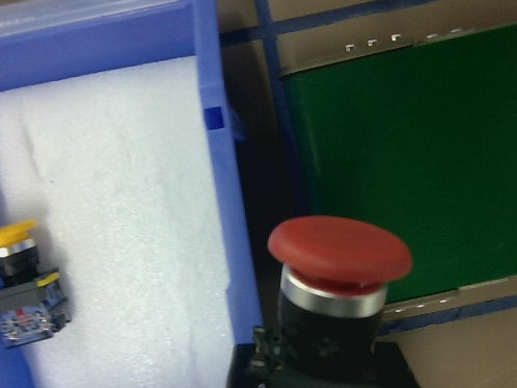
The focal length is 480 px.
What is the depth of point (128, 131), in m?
0.33
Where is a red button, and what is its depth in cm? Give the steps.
Location: (339, 255)
Endpoints: (268, 243), (411, 267)
Size in pixels = sqrt((411 - 268)^2 + (267 - 243)^2) = 145 px
Actual size: about 4.3 cm
Distance = focal length * actual size / size in pixels = 480 * 4.3 / 145 = 14.2 cm
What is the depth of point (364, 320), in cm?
13.6
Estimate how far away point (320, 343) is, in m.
0.14
